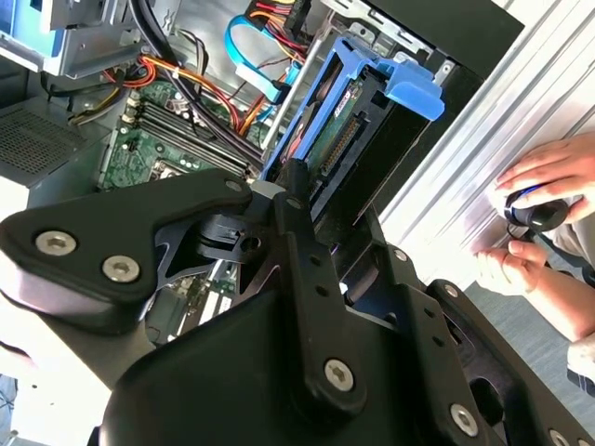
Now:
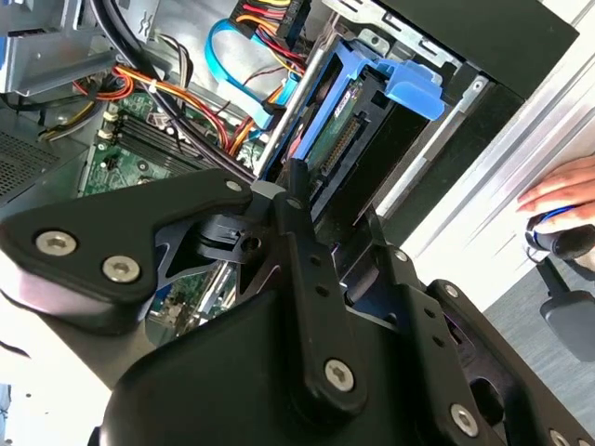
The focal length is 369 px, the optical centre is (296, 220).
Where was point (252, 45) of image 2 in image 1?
[262, 37]
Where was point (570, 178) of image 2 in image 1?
[543, 159]
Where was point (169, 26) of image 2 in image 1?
[186, 22]
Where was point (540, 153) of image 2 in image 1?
[517, 137]
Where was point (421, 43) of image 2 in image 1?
[399, 33]
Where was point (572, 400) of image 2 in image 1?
[565, 391]
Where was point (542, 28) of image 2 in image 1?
[495, 22]
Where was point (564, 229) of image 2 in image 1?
[537, 203]
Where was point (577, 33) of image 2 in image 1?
[523, 26]
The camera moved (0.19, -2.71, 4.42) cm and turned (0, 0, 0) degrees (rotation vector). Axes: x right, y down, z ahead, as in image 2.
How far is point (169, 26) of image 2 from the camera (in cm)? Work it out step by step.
Match in image 1: (186, 22)
Lens distortion: small
Without the rotation = (186, 22) rotated by (0, 0, 0) degrees = (186, 22)
Shift in x = 186 − 169 = 17 px
Pixels from centre = 186 − 296 = -110 px
Depth = (focal length × move right − pixels from centre × move ahead) / shift = (369 × 0.19 − (-110) × 4.42) / 17 = (70.11 − (-486.2)) / 17 = 556.31 / 17 = 32.7 cm
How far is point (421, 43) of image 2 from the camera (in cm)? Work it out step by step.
Match in image 1: (399, 33)
Lens distortion: small
Without the rotation = (399, 33) rotated by (0, 0, 0) degrees = (399, 33)
Shift in x = 399 − 421 = -22 px
Pixels from centre = 399 − 296 = 103 px
Depth = (focal length × move right − pixels from centre × move ahead) / shift = (369 × 0.19 − 103 × 4.42) / (-22) = (70.11 − 455.26) / (-22) = -385.15 / (-22) = 17.5 cm
